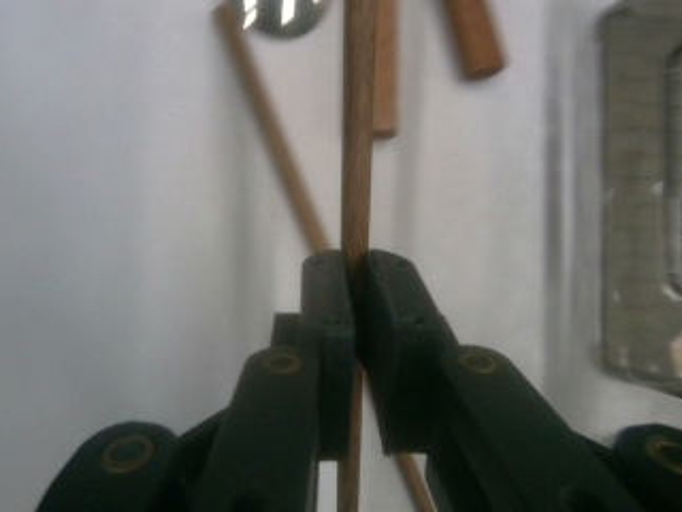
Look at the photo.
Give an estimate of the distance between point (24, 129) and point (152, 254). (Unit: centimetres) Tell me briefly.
Roughly 5.6 cm in a straight line.
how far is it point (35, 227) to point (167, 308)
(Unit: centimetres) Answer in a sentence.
It's about 4.8 cm.
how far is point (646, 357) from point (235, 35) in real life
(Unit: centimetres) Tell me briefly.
18.2 cm or so.
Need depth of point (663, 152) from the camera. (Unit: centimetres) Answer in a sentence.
It's 16.4 cm away.
